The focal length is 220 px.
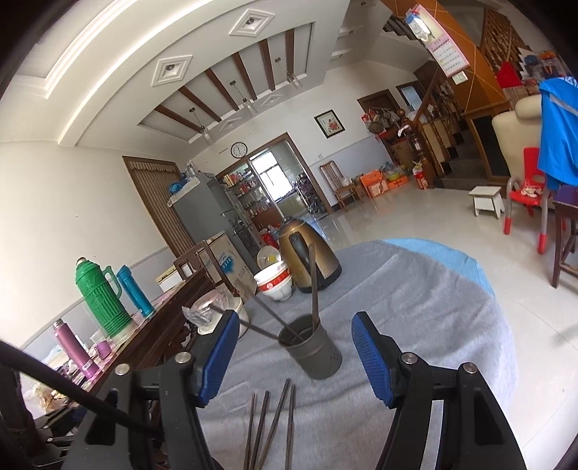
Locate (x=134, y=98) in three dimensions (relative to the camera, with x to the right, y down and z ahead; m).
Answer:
(-1.666, -1.645, 1.431)

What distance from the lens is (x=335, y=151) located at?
4.362m

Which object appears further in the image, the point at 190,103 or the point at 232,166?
the point at 232,166

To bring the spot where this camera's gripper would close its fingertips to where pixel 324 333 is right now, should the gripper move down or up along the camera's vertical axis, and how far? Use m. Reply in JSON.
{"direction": "down", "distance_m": 0.091}

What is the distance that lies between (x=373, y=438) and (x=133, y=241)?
2.484 m

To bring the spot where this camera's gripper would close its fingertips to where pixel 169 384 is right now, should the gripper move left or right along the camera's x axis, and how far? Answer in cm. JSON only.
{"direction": "left", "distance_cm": 4.2}

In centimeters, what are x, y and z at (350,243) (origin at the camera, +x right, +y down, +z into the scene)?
(70.1, -14.1, 263.2)

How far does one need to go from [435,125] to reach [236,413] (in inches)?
140.17

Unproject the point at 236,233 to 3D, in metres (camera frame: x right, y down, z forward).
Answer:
(-0.794, -0.299, 3.039)

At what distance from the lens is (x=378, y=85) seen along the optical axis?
3789mm

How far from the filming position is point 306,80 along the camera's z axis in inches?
134.70

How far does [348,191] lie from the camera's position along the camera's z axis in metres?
4.385

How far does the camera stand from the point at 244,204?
15.417ft

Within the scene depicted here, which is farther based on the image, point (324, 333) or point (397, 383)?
point (324, 333)

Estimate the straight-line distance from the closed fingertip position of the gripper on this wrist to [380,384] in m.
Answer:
0.070

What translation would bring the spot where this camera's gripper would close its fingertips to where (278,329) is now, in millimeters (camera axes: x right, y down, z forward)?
(-41, 167, 456)

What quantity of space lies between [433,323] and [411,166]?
4.598 m

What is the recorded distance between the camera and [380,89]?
3.833 metres

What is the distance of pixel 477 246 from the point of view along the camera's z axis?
117.6cm

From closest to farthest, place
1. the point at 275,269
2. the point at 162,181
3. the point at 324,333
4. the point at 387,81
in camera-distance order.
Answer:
the point at 324,333, the point at 275,269, the point at 162,181, the point at 387,81

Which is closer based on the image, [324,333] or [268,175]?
[324,333]

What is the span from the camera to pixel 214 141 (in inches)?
164.89

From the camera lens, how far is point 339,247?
2736mm

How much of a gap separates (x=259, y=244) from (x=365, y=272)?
3428mm

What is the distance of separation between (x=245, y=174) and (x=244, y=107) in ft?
4.945

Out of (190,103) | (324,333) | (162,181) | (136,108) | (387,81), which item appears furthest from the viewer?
(387,81)

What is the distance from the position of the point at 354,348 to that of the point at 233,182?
4779mm
